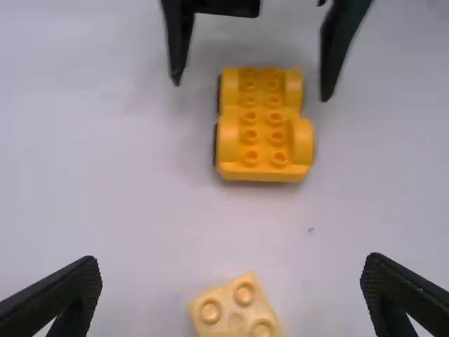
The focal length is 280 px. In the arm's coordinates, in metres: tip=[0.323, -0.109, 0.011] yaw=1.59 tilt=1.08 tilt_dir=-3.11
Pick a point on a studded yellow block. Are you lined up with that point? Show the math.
Studded yellow block: at (264, 142)
Where the gripper would land if lowered straight down: (233, 290)
Gap right in the picture ≈ 0.020 m
Gap up in the picture ≈ 0.084 m
Picture right, in the arm's axes = (cos(yaw), sin(yaw)) = (cos(1.59), sin(1.59)) = (-0.019, 1.000)
Picture up, in the arm's axes = (-sin(yaw), cos(yaw)) = (-1.000, -0.019)
Move = gap right × picture right + gap up × picture up = 0.020 × (-0.019, 1.000) + 0.084 × (-1.000, -0.019) = (-0.084, 0.018) m
Target = tip + move = (0.323, -0.109) + (-0.084, 0.018) = (0.239, -0.091) m
Length of the move = √((-0.084)² + 0.018²) = 0.086 m
Lined up (within 0.02 m)? 0.086 ≥ 0.02, so no
